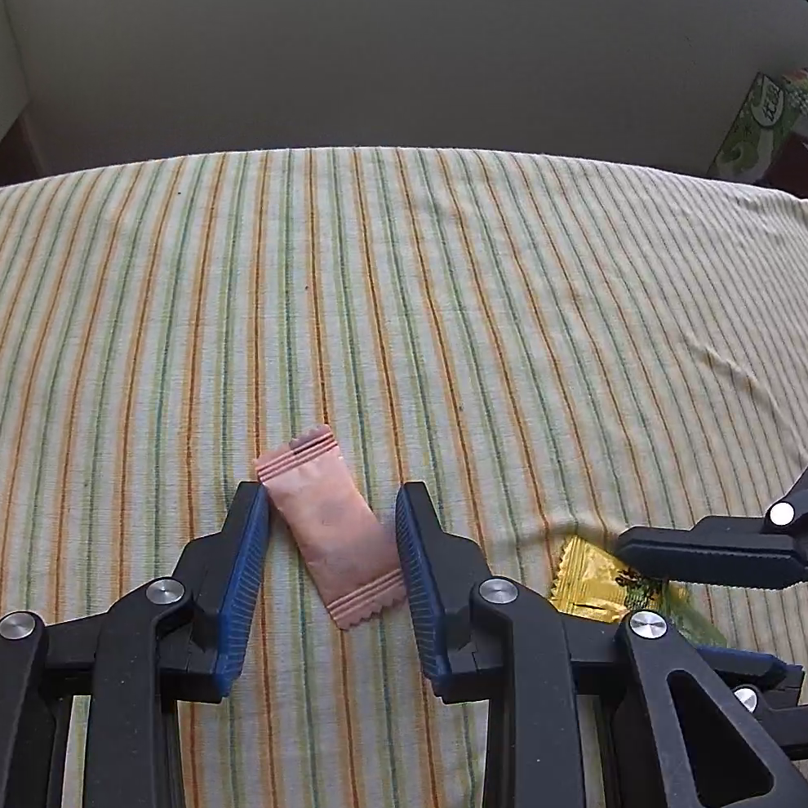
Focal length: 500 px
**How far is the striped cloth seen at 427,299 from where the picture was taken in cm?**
around 16 cm

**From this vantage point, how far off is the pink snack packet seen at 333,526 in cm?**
around 12 cm

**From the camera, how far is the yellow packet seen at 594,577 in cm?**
around 11 cm

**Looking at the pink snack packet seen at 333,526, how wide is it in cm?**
around 2 cm

